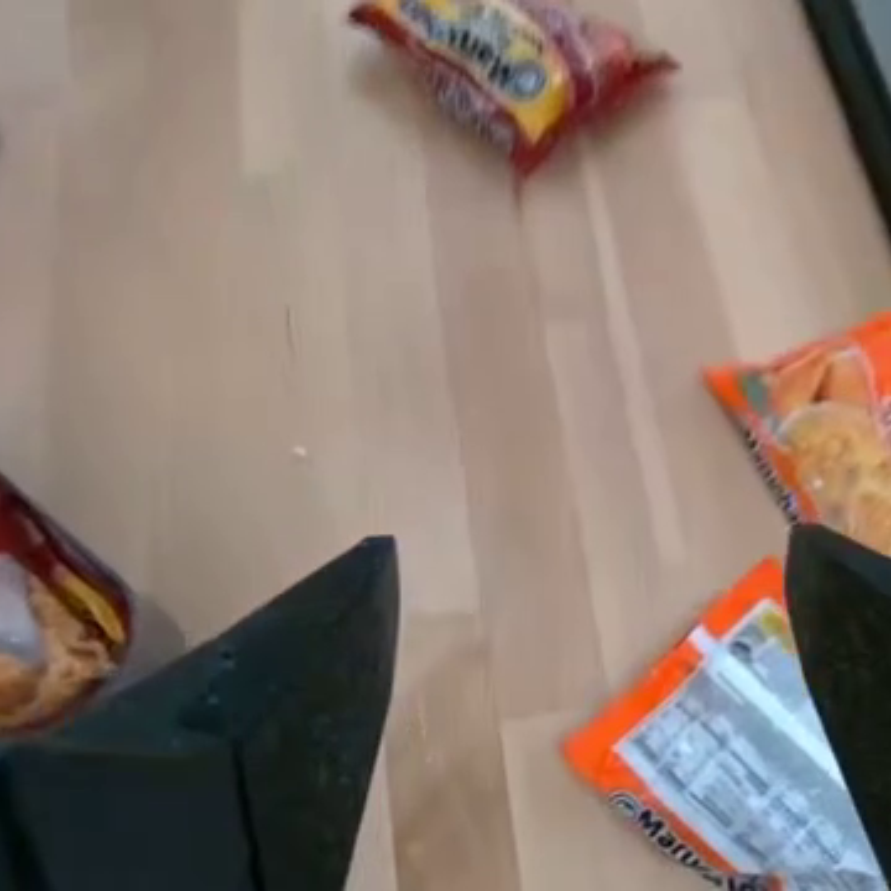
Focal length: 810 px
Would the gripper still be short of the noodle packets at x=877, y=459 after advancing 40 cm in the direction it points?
No
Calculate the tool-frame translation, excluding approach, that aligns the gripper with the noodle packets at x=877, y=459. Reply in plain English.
Aligning the claw with the noodle packets at x=877, y=459 in the gripper's frame takes 14.9 cm right and 6.9 cm down.
